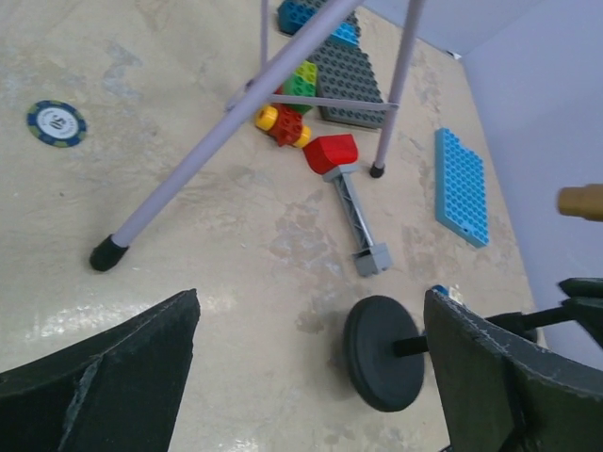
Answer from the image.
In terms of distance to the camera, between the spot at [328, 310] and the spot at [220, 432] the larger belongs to the spot at [328, 310].
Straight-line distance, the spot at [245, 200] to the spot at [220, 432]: 0.22 m.
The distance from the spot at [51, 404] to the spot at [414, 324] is 0.41 m.
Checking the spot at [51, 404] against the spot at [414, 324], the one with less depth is the spot at [51, 404].
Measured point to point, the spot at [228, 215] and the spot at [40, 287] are 0.17 m apart.
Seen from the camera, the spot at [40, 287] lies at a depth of 0.30 m.
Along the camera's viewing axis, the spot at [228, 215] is 0.41 m out.
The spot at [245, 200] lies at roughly 0.43 m from the camera.
